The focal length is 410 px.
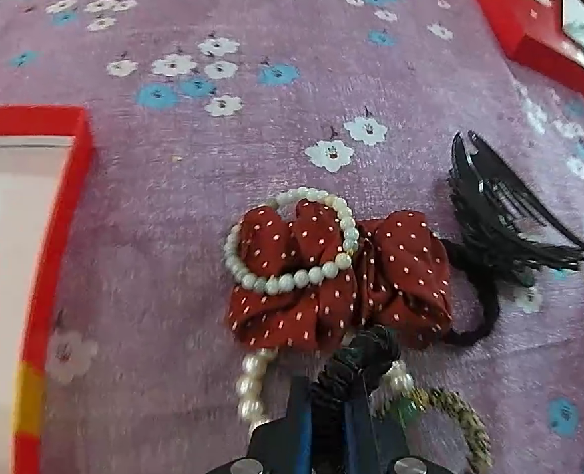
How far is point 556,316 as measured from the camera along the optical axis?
0.654 feet

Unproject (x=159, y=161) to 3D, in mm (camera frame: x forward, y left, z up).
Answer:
(203, 69, 40)

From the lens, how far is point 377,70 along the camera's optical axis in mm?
274

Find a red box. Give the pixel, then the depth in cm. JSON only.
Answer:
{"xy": [49, 264], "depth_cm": 14.8}

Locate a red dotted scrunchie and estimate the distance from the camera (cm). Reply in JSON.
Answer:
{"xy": [339, 281], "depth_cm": 15.0}

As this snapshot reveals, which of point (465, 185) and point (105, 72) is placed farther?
point (105, 72)

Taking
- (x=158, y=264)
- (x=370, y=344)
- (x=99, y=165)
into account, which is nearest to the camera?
(x=370, y=344)

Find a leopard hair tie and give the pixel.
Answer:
(463,419)

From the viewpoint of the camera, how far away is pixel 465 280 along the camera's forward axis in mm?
200

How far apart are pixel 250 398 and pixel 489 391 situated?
0.375 feet

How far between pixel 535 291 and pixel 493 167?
76mm

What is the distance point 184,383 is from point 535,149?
11.21 inches

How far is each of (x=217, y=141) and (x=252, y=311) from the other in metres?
0.10

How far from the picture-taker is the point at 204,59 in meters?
0.25

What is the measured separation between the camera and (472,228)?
0.678ft

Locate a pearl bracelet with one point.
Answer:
[292,238]

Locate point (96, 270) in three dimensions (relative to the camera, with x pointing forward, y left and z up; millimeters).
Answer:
(168, 88, -13)

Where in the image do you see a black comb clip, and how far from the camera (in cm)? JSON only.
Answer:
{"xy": [505, 218], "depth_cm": 18.9}

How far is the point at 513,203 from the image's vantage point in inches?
7.75

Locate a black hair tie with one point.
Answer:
(355,364)

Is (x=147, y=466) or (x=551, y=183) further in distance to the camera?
(x=551, y=183)

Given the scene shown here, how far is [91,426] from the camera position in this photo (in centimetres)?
13.6

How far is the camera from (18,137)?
0.602 feet
